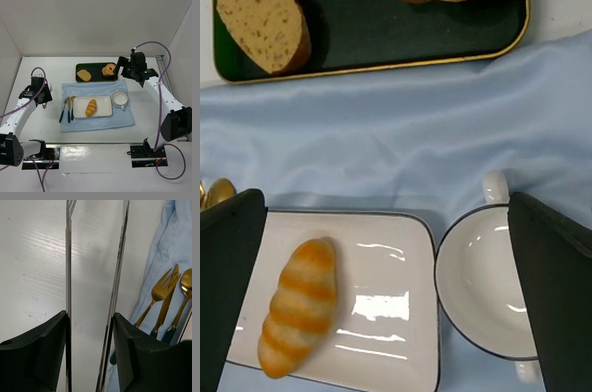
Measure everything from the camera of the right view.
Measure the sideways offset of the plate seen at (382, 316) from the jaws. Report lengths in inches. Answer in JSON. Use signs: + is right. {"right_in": -0.4}
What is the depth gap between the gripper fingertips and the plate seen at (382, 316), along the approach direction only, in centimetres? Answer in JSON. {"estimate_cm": 4.0}
